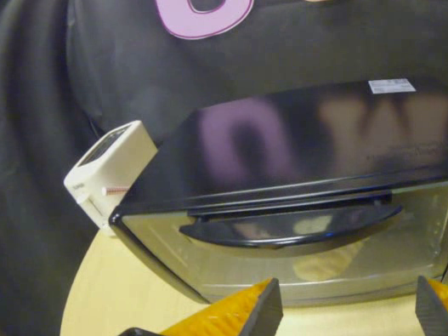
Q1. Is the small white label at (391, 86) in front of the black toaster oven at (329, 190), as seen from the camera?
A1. No.

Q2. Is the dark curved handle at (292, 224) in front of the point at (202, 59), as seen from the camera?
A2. Yes.

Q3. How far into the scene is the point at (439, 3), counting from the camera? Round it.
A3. Roughly 38 cm.

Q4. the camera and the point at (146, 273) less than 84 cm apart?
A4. Yes.

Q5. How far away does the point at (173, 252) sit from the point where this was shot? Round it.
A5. 24 cm, roughly.

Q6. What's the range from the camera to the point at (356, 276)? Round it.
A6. Roughly 21 cm from the viewpoint.

